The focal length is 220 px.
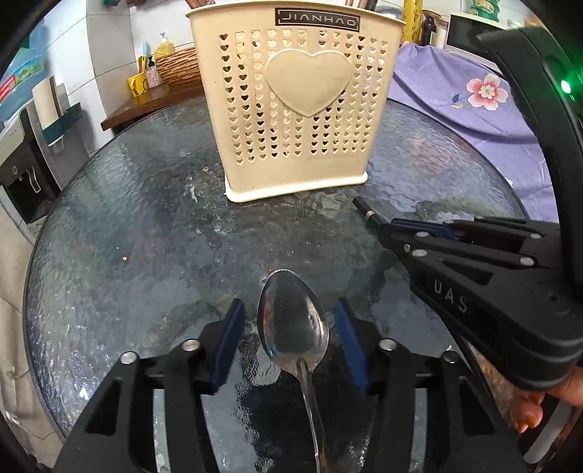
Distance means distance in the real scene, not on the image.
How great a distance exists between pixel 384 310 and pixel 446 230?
0.210ft

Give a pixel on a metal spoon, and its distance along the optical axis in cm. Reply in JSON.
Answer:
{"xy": [293, 324], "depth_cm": 11.1}

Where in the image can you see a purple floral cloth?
(473, 95)

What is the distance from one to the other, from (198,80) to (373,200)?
72.9 cm

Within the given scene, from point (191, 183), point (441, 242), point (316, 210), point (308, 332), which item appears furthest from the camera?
point (191, 183)

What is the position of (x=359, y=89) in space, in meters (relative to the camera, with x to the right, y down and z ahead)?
(0.048, -0.109, 0.124)

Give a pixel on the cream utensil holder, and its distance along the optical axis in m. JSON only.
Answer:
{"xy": [295, 106], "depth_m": 0.127}

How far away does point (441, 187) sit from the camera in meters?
0.209

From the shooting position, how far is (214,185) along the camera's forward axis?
20.2 centimetres

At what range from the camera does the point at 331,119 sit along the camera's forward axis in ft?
0.469

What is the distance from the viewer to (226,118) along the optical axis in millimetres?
124

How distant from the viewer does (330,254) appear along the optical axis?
15.4 centimetres

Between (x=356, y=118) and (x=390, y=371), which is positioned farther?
(x=356, y=118)

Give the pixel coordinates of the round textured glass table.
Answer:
(146, 218)

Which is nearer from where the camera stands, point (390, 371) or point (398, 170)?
point (390, 371)

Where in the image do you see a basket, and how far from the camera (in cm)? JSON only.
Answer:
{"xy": [179, 67], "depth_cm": 48.1}

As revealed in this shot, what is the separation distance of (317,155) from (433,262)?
12.7 centimetres

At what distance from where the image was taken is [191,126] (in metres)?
0.307

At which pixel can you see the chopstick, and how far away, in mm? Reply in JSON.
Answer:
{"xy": [366, 211], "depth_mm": 172}

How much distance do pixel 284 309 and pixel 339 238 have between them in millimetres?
74

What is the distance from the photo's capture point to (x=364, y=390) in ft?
0.209

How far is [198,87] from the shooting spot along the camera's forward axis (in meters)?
0.524

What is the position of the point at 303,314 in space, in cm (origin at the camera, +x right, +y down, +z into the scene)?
(0.7, 3.7, 11.3)
